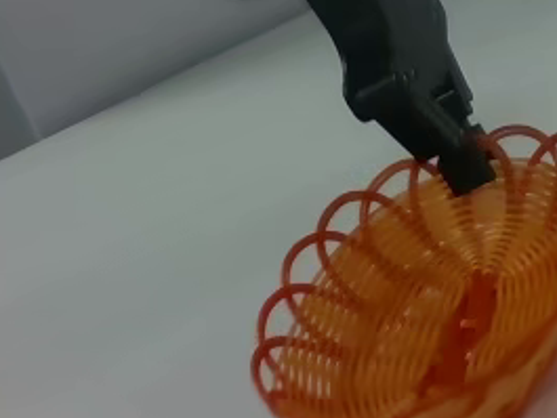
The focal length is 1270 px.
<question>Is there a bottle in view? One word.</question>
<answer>No</answer>
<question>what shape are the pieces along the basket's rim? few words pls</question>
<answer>Rounded, overlapping loops</answer>
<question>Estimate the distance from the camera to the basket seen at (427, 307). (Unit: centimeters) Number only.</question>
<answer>50.4</answer>
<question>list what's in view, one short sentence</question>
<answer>An orange woven basket with a red looped rim, a black gripper, a white tabletop and a grey wall behind it.</answer>
